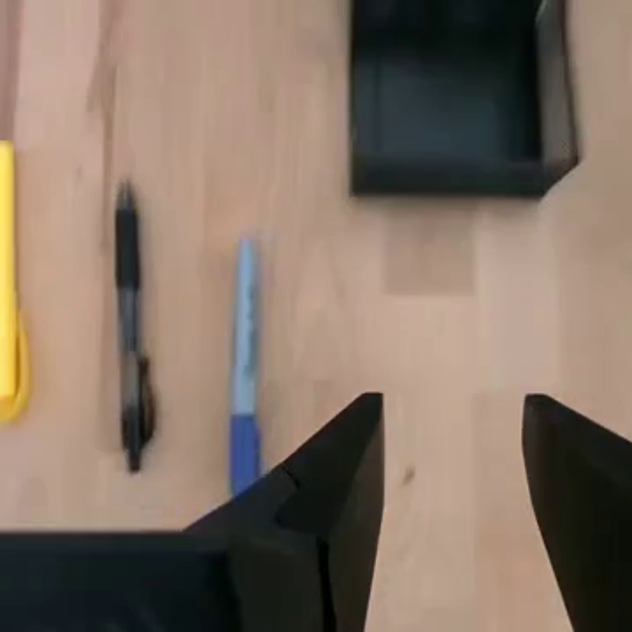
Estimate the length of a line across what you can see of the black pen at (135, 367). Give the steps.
True size ≈ 14.3 cm
Edge pixels: (129, 183), (139, 469)
Size in the image = √((139 - 129)² + (469 - 183)²) = 286 px
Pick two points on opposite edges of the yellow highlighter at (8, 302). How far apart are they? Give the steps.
True size ≈ 13.7 cm
Edge pixels: (8, 143), (8, 422)
Size in the image = 422 - 143 = 279 px
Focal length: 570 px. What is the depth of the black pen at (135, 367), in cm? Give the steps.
Distance = focal length · true size / size in the image = 570 · 14.3 / 286 = 28.5 cm
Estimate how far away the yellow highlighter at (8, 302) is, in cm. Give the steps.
Distance = focal length · true size / size in the image = 570 · 13.7 / 279 = 28.0 cm
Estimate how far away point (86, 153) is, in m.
0.29
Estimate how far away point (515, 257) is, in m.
0.30
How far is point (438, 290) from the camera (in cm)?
29.9
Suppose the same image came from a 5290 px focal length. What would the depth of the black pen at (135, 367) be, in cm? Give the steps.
Distance = focal length · true size / size in the image = 5290 · 14.3 / 286 = 264.5 cm
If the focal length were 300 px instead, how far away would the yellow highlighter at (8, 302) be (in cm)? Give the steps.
Distance = focal length · true size / size in the image = 300 · 13.7 / 279 = 14.7 cm
